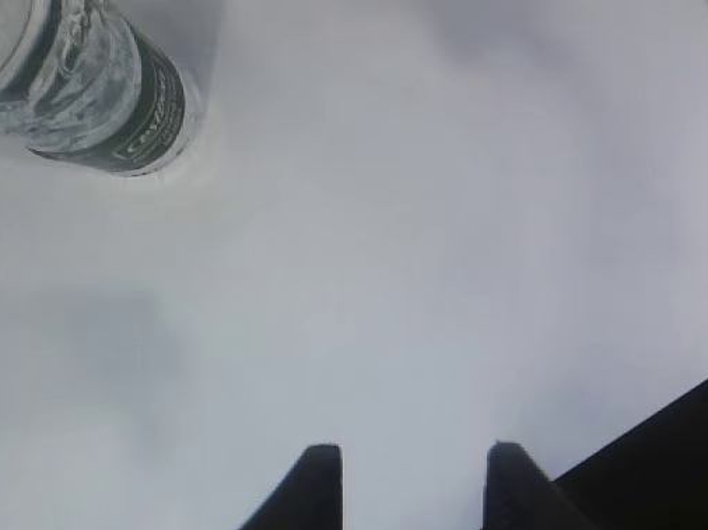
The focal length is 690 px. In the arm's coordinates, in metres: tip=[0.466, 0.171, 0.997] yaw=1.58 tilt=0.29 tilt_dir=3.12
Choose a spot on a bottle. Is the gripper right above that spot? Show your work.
Bottle: at (59, 76)
Going straight down, the gripper lands at: (404, 337)
Error right in the image ≈ -0.108 m
Error up in the image ≈ 0.094 m
Image right, in the arm's axes = (cos(yaw), sin(yaw)) = (cos(1.58), sin(1.58)) = (-0.009, 1.000)
Image up, in the arm's axes = (-sin(yaw), cos(yaw)) = (-1.000, -0.009)
Move = error right · image right + error up · image up = -0.108 · (-0.009, 1.000) + 0.094 · (-1.000, -0.009) = (-0.093, -0.109) m
Goal = tip + move = (0.466, 0.171) + (-0.093, -0.109) = (0.373, 0.062) m
Length of the move = √((-0.093)² + (-0.109)²) = 0.143 m
Lined up (within 0.02 m)? 0.143 ≥ 0.02, so no
